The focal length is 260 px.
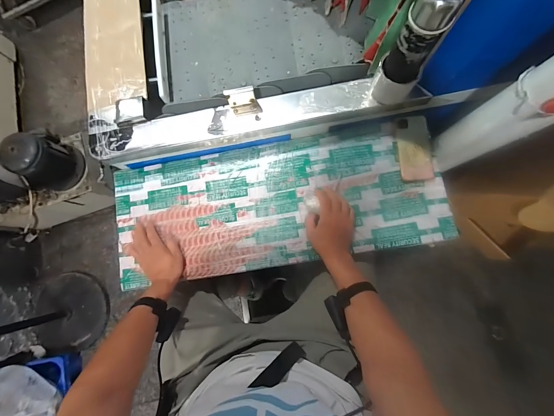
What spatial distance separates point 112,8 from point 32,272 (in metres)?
1.461

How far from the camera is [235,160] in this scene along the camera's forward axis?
68.1 cm

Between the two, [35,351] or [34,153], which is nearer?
[34,153]

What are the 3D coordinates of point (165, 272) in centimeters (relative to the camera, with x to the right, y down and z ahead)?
(-26.5, 15.4, 59.8)

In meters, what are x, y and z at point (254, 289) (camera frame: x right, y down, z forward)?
(-0.103, 0.368, 1.146)

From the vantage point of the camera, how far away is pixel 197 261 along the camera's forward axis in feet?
2.118

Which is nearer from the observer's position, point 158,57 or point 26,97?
point 158,57

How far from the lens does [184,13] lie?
29.32 inches

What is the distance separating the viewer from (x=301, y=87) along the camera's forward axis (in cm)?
65.6

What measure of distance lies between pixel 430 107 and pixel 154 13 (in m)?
0.762

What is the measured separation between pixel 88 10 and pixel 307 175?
2.430 ft

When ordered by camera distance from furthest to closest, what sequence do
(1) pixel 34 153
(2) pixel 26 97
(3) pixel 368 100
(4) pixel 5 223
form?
(2) pixel 26 97, (4) pixel 5 223, (1) pixel 34 153, (3) pixel 368 100

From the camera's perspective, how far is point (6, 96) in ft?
5.050

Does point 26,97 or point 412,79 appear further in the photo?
point 26,97

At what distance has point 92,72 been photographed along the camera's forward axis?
0.663m

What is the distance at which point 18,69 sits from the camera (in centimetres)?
157.0

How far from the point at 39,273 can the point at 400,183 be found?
1844 mm

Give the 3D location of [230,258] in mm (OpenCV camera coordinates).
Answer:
(-117, 129, 642)

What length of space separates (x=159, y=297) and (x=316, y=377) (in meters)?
0.362

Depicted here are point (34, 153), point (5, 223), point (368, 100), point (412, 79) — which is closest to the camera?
point (412, 79)

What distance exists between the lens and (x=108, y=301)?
135.5 centimetres

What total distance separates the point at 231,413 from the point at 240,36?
830 millimetres

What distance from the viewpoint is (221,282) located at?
989 mm
